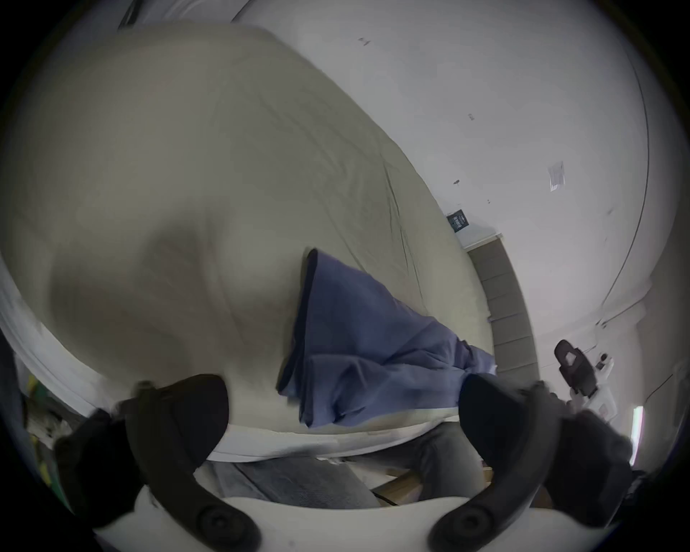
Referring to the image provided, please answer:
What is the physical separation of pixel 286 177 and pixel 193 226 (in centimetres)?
11.6

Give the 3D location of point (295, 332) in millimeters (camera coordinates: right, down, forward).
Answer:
(-38, 42, 147)

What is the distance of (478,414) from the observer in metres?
0.06

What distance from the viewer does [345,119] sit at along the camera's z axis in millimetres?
408

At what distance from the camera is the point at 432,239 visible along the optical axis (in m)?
0.57

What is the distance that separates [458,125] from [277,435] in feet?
4.40

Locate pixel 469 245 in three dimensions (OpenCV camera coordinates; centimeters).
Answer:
(102.0, -25.3, 147.1)

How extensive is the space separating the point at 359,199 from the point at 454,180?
115.1cm

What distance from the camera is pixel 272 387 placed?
120mm

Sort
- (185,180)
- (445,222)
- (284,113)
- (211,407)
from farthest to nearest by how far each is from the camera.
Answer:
(445,222), (284,113), (185,180), (211,407)

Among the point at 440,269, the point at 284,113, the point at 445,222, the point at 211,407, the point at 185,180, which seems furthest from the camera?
the point at 445,222

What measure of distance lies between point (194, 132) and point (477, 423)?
275 millimetres

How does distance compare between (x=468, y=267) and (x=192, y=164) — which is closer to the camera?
(x=192, y=164)

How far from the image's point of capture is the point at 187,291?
0.322 ft

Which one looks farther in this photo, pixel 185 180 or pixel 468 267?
pixel 468 267

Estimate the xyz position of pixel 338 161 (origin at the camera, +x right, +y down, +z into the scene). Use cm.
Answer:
(-1.1, -18.1, 28.8)

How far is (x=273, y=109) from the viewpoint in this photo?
214 millimetres

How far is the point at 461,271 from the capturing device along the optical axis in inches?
33.10

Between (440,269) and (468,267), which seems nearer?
(440,269)

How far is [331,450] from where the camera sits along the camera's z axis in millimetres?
154

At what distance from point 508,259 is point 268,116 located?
1580 millimetres

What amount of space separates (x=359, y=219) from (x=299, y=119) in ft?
0.62

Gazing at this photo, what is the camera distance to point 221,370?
0.10 metres
